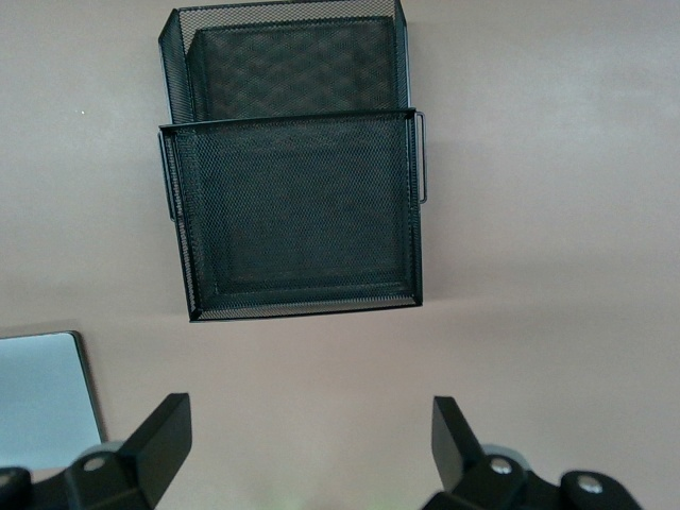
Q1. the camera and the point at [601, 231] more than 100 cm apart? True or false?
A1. False.

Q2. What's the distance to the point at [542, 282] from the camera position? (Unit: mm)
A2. Roughly 578 mm.

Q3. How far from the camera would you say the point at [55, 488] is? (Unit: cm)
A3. Roughly 10.4 cm.

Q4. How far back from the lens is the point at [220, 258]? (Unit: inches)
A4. Roughly 21.6 in.

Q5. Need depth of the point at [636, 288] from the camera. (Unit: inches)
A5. Roughly 22.9 in.

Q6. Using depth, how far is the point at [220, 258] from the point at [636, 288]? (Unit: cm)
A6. Roughly 58.5 cm.

